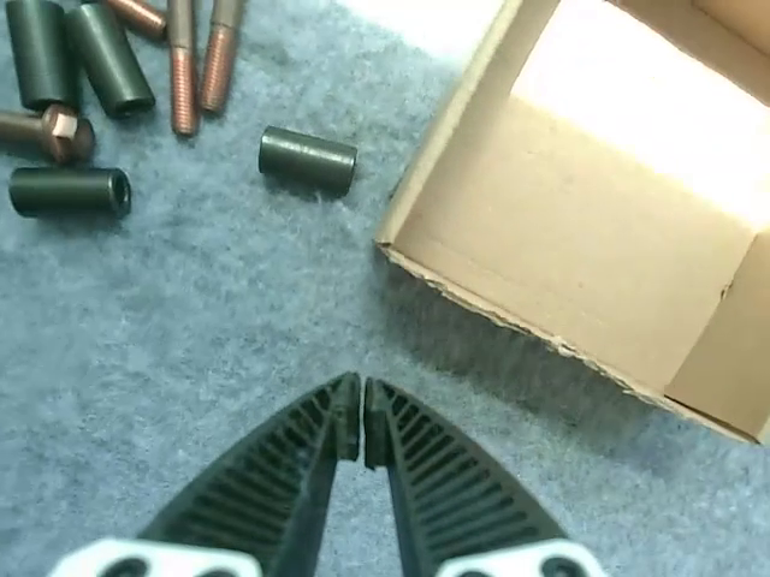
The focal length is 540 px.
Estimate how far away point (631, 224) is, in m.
0.226
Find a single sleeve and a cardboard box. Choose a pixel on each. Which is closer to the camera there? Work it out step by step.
Single sleeve: pixel (308, 161), depth ~ 19.7 cm
Cardboard box: pixel (578, 241), depth ~ 22.4 cm
Comparison: 19.7 < 22.4
Answer: single sleeve
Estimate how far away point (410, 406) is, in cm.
11.5
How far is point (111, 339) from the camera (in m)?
0.205
